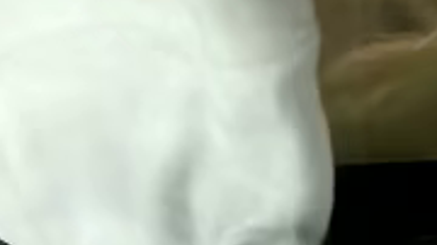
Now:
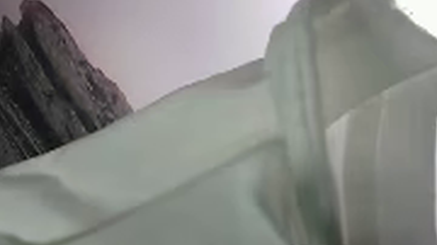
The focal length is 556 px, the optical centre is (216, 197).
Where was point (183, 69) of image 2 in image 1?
out of view
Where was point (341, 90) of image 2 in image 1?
out of view
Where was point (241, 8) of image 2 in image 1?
out of view
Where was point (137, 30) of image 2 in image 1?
out of view
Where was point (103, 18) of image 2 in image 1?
out of view
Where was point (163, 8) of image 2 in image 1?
out of view
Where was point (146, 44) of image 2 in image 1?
out of view
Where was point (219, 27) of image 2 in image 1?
out of view
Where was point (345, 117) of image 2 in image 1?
out of view
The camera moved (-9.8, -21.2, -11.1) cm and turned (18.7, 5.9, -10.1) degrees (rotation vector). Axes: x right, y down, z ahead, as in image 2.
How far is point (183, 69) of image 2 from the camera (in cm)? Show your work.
In image 1: out of view, so can't triangulate
Depth: about 25.0 cm
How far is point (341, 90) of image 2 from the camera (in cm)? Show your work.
In image 1: out of view, so can't triangulate
Depth: about 19.6 cm
